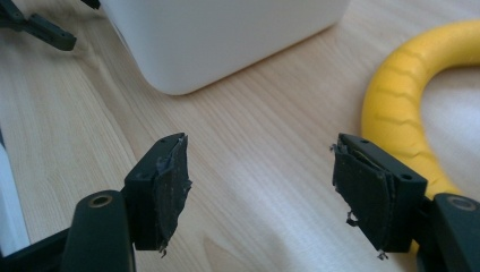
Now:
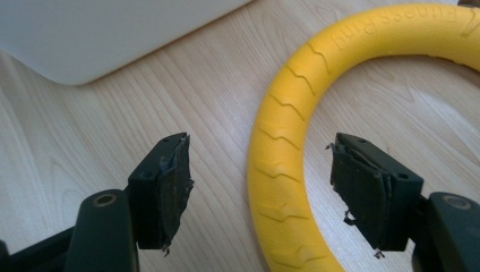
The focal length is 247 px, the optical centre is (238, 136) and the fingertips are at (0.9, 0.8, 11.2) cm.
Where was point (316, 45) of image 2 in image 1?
[409, 51]
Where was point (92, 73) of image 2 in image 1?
[193, 82]
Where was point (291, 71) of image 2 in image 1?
[393, 71]
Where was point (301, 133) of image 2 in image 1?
[419, 120]
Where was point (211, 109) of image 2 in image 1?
[308, 115]
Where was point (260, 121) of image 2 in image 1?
[378, 112]
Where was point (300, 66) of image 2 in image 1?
[401, 66]
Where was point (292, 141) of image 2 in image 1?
[416, 126]
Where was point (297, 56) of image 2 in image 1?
[392, 60]
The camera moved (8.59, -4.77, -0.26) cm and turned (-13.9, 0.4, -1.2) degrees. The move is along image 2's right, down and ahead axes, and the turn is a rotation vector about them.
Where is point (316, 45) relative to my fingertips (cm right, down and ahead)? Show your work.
In image 1: (409, 51)
Lens distortion: small
Corrected for the turn = (409, 51) rotated by (13.9, -0.4, 1.2) degrees = (430, -19)
Parallax in x = 430 - 316 = 114 px
Pixels from centre = 430 - 238 = 192 px
Depth = (focal length · move right - pixels from centre · move ahead) / parallax = (247 · 8.59 - 192 · (-0.26)) / 114 = (2121.73 - (-49.92)) / 114 = 2171.65 / 114 = 19.0 cm
Right of the camera = (x - centre x) · depth / focal length = (316 - 238) · 19.0 / 247 = 6.0 cm
Down from the camera = (y - centre y) · depth / focal length = (45 - 136) · 19.0 / 247 = -7.0 cm
Offset = (right, down, depth) - fingertips = (6.0, -7.0, 19.0) - (0.9, 0.8, 11.2) = (5.1, -7.8, 7.8) cm
Between the fingers? no
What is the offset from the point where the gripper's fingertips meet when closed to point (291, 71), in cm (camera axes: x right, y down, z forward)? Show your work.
In image 1: (393, 71)
Lens distortion: small
Corrected for the turn = (393, 71) rotated by (13.9, -0.4, 1.2) degrees = (408, 5)
Parallax in x = 408 - 291 = 117 px
Pixels from centre = 408 - 238 = 170 px
Depth = (focal length · move right - pixels from centre · move ahead) / parallax = (247 · 8.59 - 170 · (-0.26)) / 117 = (2121.73 - (-44.2)) / 117 = 2165.93 / 117 = 18.5 cm
Right of the camera = (x - centre x) · depth / focal length = (291 - 238) · 18.5 / 247 = 4.0 cm
Down from the camera = (y - centre y) · depth / focal length = (71 - 136) · 18.5 / 247 = -4.9 cm
Offset = (right, down, depth) - fingertips = (4.0, -4.9, 18.5) - (0.9, 0.8, 11.2) = (3.1, -5.7, 7.3) cm
Between the fingers? no
